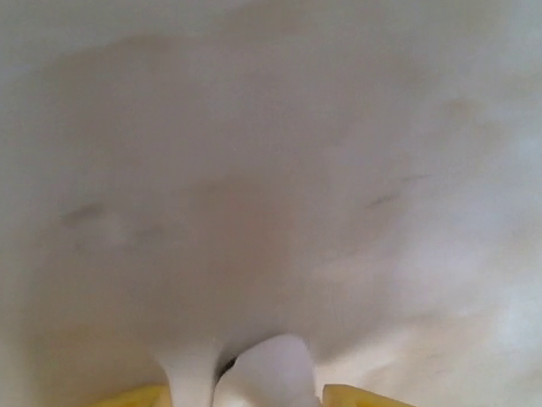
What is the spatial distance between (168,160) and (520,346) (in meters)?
0.117

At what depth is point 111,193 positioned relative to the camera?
0.070 meters

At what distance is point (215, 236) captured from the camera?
80 mm

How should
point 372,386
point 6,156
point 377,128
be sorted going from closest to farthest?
point 6,156, point 377,128, point 372,386

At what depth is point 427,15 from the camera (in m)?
0.081

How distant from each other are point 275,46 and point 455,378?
10.3cm

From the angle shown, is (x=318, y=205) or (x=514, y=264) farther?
(x=514, y=264)

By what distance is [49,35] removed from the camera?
0.196ft

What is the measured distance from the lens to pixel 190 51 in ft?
0.222

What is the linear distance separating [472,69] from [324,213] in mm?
39

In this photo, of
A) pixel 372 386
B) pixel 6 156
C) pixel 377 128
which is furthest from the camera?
pixel 372 386

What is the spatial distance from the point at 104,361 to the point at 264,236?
1.48 inches

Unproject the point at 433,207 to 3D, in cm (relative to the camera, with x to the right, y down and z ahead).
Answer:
(3.4, 0.1, 9.8)

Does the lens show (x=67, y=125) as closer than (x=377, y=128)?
Yes

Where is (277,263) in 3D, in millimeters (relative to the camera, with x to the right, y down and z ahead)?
(1, 12, 88)

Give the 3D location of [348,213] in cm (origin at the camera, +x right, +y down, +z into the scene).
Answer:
(1.5, 0.2, 9.0)

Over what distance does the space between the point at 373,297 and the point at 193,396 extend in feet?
0.146

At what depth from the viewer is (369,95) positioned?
0.082 metres

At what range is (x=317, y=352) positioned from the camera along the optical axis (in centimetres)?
10.1

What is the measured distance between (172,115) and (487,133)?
0.065m

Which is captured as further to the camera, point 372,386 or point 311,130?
point 372,386

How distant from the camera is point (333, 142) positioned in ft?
0.272

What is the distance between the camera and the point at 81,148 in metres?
0.066
